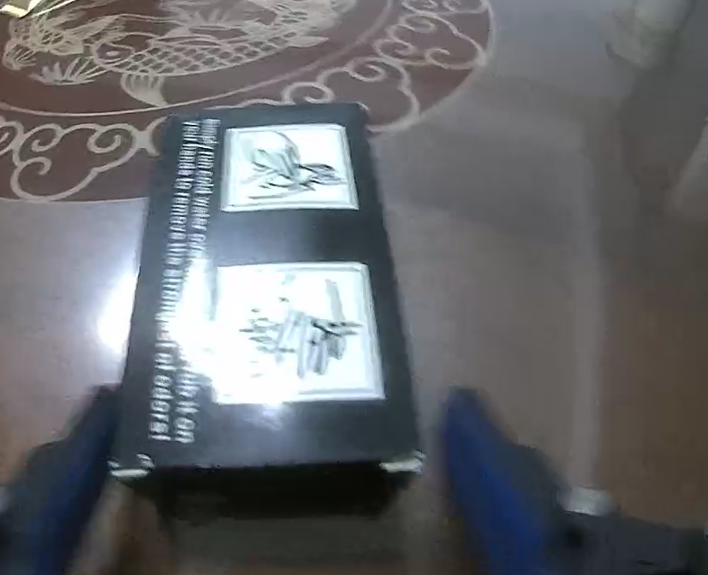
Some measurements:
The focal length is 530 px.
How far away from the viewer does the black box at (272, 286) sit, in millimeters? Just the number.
102
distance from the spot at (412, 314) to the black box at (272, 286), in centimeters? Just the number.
4.1
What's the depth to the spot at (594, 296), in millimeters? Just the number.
134
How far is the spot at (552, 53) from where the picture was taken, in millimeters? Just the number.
204
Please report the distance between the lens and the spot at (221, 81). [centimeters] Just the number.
17.9
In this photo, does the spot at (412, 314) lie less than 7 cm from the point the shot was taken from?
no
